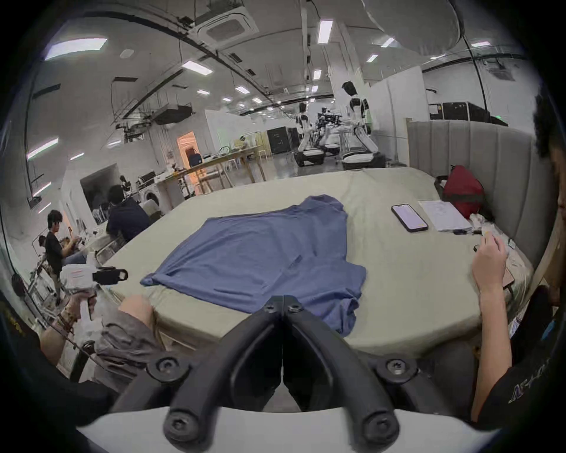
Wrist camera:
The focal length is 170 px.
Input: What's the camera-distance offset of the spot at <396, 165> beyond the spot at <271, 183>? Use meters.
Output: 1.47
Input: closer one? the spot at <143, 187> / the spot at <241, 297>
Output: spot at <241, 297>
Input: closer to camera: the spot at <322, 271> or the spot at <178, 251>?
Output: spot at <322, 271>
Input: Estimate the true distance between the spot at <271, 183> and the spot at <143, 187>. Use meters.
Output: 2.69
